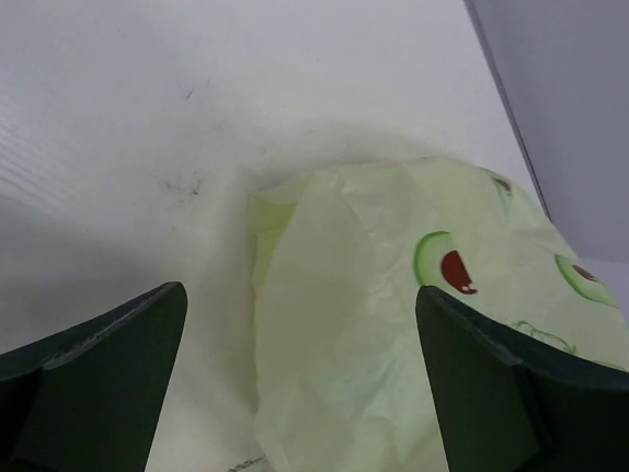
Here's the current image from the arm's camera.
Need depth of the surface at [550, 450] from the camera. Answer: Estimated at 64 millimeters.
Along the viewing direction, how far away is the translucent pale yellow-green plastic bag at pixel [354, 336]? Answer: I'd say 192 millimeters.
Looking at this photo, what's the depth of the surface at [138, 249]? Answer: Approximately 187 millimeters.
Can you measure the translucent pale yellow-green plastic bag at pixel [354, 336] to the surface at [86, 457]? Answer: 124 millimeters
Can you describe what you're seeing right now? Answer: I'm looking down past my two dark gripper fingers at a thin, pale green plastic bag with green and dark red printing, lying on a scuffed white surface.
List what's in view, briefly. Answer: Plastic bag, white surface, two gripper fingers
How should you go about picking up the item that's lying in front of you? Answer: Pinch a loose fold gently and lift slowly, since the material is thin and could tear or slip.
